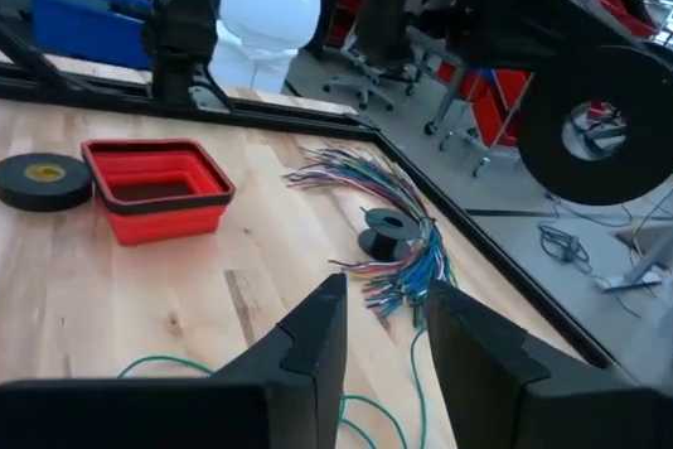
how far ahead of the gripper tips is the small black spool @ (392, 230) along its axis
Give it in centimetres.

34.3cm.

need to line the fingers up with the small black spool @ (392, 230), which way, left or right?

Right.

